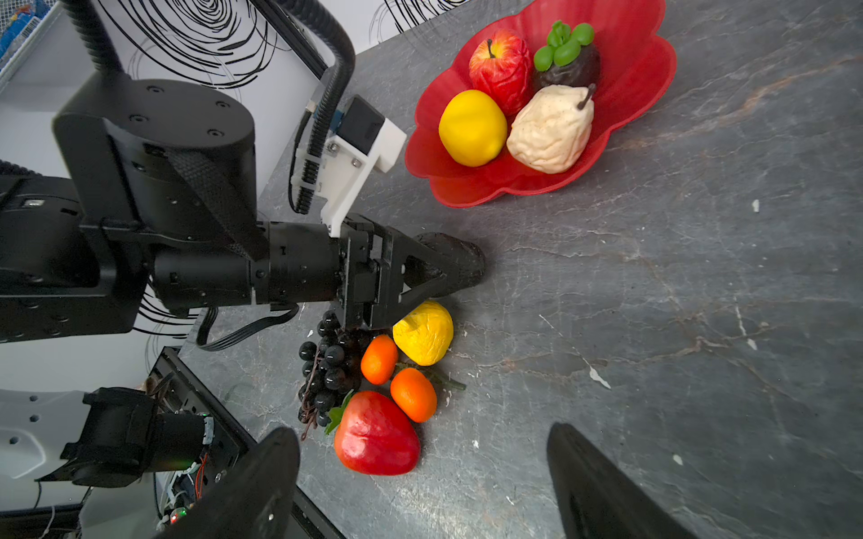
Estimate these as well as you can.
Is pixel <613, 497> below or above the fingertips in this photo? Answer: Pixel <613, 497> appears below the fingertips in the photo.
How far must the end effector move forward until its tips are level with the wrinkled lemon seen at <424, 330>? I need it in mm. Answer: The axial distance from the jaws to the wrinkled lemon seen at <424, 330> is 142mm.
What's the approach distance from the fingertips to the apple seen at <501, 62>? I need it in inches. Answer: For the fingertips to be even with the apple seen at <501, 62>, the arm must advance 11.7in.
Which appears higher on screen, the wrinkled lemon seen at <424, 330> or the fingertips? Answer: In the picture, the wrinkled lemon seen at <424, 330> appears higher than the fingertips.
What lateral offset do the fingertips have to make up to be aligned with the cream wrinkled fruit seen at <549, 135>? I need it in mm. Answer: With respect to the gripper tips, the lateral displacement of the cream wrinkled fruit seen at <549, 135> is 104mm right.
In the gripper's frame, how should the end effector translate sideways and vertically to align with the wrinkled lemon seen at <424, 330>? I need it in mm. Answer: In the end effector's frame, pointing the fingers straight at the wrinkled lemon seen at <424, 330> calls for a shift of 4mm right and 71mm down.
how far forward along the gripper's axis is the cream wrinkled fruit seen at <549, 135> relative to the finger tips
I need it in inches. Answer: Along the tool axis, the cream wrinkled fruit seen at <549, 135> sits beyond the tool tip by 7.6in.
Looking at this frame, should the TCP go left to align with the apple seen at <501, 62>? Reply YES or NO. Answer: NO.
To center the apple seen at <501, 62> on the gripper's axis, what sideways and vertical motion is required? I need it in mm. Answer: The alignment correction needed for the apple seen at <501, 62> in the gripper frame is 85mm right and 124mm up.
